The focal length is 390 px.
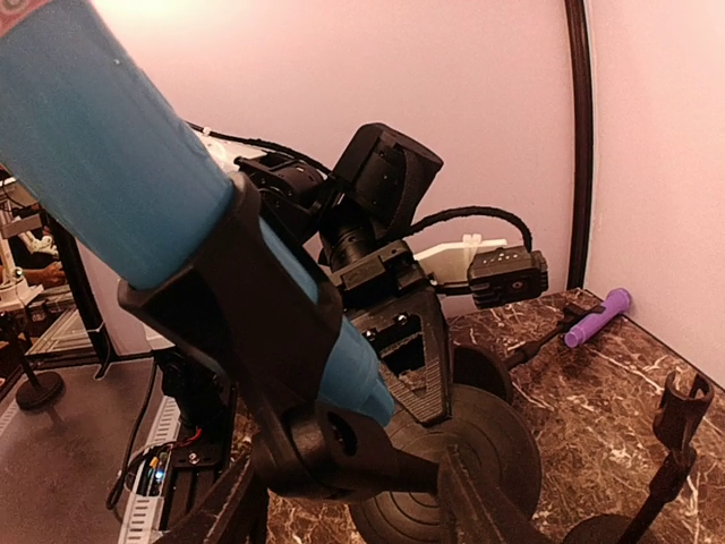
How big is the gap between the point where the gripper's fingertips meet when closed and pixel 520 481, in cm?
12.7

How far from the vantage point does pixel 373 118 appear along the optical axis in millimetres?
606

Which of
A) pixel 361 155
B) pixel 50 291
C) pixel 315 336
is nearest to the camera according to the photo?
pixel 315 336

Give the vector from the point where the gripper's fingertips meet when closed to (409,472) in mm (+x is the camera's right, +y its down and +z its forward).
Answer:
(16, 5, 8)

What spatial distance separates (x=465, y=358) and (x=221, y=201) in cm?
43.0

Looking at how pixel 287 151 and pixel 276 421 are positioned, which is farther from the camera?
pixel 287 151

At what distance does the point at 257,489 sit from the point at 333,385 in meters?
0.038

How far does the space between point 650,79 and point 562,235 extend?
380 millimetres

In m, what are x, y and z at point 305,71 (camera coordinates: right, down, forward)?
(-0.074, -0.319, 0.559)

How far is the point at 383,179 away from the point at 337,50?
1.313ft

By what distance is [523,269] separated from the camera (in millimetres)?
230

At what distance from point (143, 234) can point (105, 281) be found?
70.2cm

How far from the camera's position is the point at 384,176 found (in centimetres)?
28.0

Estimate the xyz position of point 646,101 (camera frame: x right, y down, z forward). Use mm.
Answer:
(506, -294, 488)

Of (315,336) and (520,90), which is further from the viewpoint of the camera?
(520,90)

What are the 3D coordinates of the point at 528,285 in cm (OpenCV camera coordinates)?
(11.6, 0.8, 23.8)

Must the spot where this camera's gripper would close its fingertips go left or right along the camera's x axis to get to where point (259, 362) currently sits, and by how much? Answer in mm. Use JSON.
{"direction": "left", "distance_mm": 20}

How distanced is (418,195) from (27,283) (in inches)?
53.08

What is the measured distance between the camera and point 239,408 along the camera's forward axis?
0.528 m

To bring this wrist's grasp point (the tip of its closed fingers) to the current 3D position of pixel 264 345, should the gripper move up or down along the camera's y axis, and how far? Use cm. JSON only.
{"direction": "up", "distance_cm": 3.7}

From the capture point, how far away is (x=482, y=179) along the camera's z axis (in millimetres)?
676

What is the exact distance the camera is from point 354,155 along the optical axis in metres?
0.290

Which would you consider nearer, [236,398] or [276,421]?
[276,421]

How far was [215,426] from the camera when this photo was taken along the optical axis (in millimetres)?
483

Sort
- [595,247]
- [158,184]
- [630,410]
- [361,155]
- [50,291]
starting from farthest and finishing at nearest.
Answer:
[50,291]
[595,247]
[630,410]
[361,155]
[158,184]

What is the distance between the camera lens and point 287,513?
0.359 metres

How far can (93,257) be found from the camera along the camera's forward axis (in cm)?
60.6
